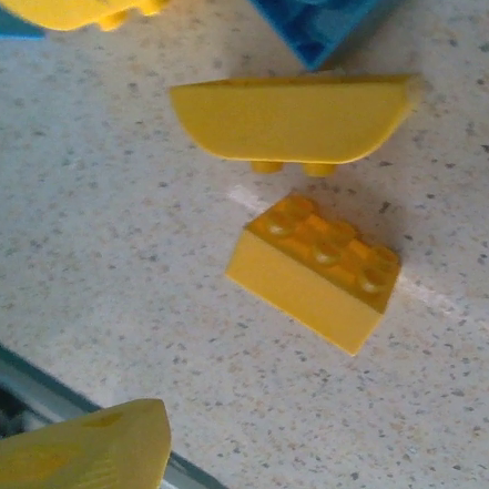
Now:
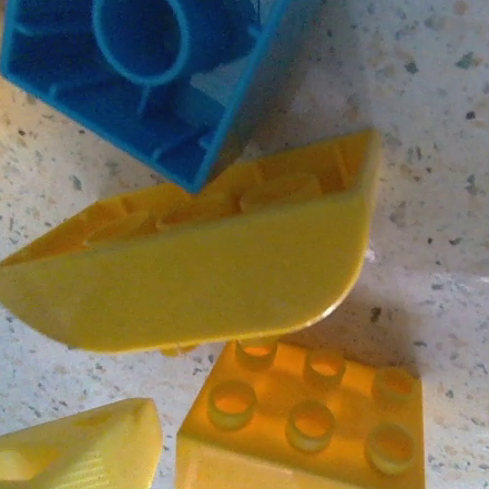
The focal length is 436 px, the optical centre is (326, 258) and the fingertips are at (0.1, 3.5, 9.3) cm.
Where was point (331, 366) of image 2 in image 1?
[344, 234]
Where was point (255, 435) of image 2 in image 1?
[289, 246]
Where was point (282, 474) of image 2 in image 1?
[300, 269]
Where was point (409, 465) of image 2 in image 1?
[381, 289]
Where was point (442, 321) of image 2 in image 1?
[427, 223]
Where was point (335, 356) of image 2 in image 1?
[349, 230]
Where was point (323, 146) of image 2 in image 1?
[386, 76]
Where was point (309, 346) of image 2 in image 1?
[332, 221]
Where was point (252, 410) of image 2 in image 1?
[290, 235]
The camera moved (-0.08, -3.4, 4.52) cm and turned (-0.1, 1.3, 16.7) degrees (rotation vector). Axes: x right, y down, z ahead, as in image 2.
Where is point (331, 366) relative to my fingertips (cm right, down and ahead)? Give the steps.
In image 1: (344, 234)
Lens distortion: small
Without the rotation = (344, 234) rotated by (0.1, -1.3, -16.7) degrees = (326, 231)
Disparity in y = 231 - 366 = -135 px
Pixels from centre = 231 - 258 = -27 px
Depth = (focal length * move down - pixels from centre * move ahead) / disparity = (436 * (-3.4) - (-27) * 4.52) / (-135) = (-1482.4 - (-122.04)) / (-135) = -1360.36 / (-135) = 10.1 cm
Right of the camera = (x - centre x) * depth / focal length = (331 - 326) * 10.1 / 436 = 0.1 cm
Down from the camera = (y - centre y) * depth / focal length = (366 - 258) * 10.1 / 436 = 2.5 cm
From the fingertips = (right, down, depth) - fingertips = (0.1, 2.5, 10.1) - (0.1, 3.5, 9.3) = (0.0, -1.0, 0.8) cm
Between the fingers? maybe
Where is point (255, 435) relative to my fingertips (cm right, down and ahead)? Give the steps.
In image 1: (289, 246)
Lens distortion: small
Without the rotation = (289, 246) rotated by (0.1, -1.3, -16.7) degrees = (277, 258)
Disparity in y = 258 - 435 = -177 px
Pixels from centre = 258 - 258 = 0 px
Depth = (focal length * move down - pixels from centre * move ahead) / disparity = (436 * (-3.4) - 0 * 4.52) / (-177) = (-1482.4 - 0) / (-177) = -1482.4 / (-177) = 8.4 cm
Right of the camera = (x - centre x) * depth / focal length = (255 - 326) * 8.4 / 436 = -1.4 cm
Down from the camera = (y - centre y) * depth / focal length = (435 - 258) * 8.4 / 436 = 3.4 cm
From the fingertips = (right, down, depth) - fingertips = (-1.4, 3.4, 8.4) - (0.1, 3.5, 9.3) = (-1.5, -0.1, -0.9) cm
Between the fingers? yes
